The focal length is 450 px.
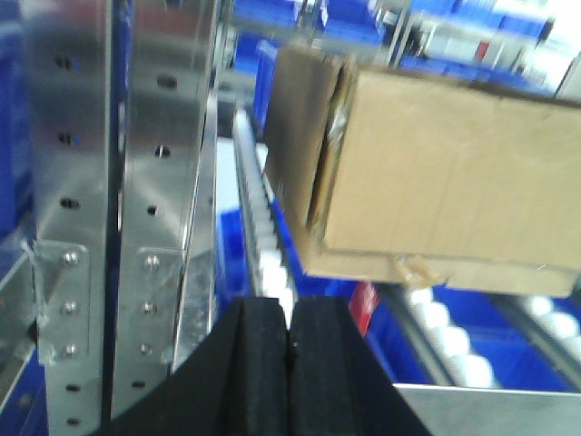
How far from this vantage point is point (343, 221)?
1.262 feet

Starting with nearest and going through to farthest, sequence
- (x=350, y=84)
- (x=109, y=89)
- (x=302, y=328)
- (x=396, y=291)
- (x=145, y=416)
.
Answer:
(x=145, y=416)
(x=302, y=328)
(x=109, y=89)
(x=350, y=84)
(x=396, y=291)

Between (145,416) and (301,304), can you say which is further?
(301,304)

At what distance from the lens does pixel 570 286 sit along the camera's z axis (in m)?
0.48

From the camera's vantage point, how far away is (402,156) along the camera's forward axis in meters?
0.37

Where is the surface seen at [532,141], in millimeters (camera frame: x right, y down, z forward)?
(221, -50, 396)

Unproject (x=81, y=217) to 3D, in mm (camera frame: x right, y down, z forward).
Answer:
(-141, 14, 323)

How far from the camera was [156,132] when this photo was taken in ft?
1.01

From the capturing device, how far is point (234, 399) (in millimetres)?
76

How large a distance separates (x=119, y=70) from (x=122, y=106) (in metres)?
0.03

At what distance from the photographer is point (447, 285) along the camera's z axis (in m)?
0.44

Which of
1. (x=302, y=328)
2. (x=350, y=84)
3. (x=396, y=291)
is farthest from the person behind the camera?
(x=396, y=291)

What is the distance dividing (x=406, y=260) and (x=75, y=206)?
0.28 metres

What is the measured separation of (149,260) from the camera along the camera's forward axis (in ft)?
1.18

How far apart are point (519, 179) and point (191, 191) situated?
28.9 cm

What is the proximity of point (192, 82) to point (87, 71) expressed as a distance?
0.06 m

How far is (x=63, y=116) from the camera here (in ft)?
0.94

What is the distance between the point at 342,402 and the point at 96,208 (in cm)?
28.6

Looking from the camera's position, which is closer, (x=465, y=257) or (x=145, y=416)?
(x=145, y=416)

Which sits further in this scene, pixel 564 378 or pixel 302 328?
pixel 564 378

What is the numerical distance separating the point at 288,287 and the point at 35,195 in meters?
0.21

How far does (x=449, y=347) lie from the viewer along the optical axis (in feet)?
1.21

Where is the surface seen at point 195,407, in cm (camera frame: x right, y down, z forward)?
(-1.3, 3.2, 7.0)
